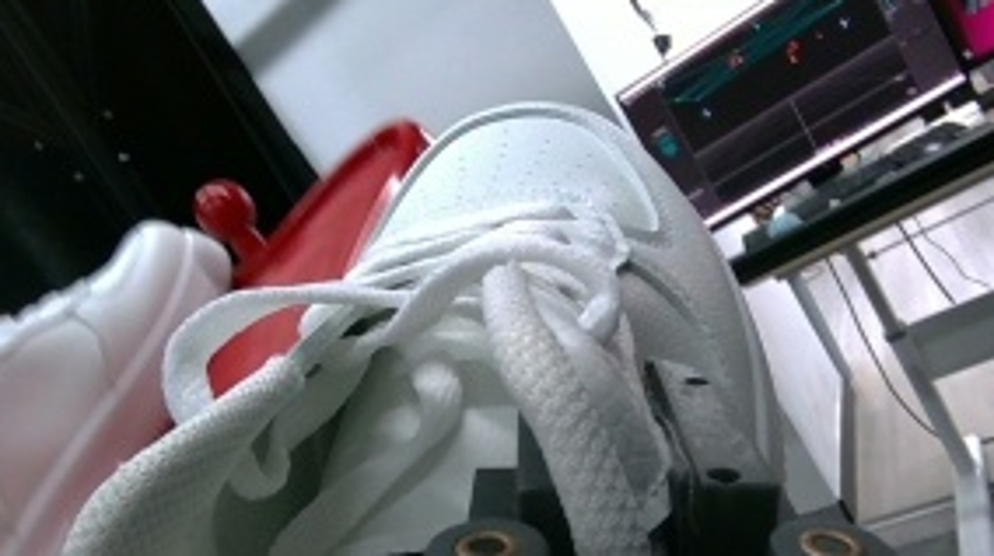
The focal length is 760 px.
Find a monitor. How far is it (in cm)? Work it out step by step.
Location: (831, 61)
Opposite edges: (753, 11), (836, 156)
Apparent size = sqrt((836 - 753)^2 + (156 - 11)^2) = 167 px
Physical size: about 34.2 cm
Distance from the camera = focal length * physical size / apparent size = 760 * 34.2 / 167 = 155.6 cm
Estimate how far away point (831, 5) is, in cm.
149.6
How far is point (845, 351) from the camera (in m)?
2.497
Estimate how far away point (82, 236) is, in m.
1.482
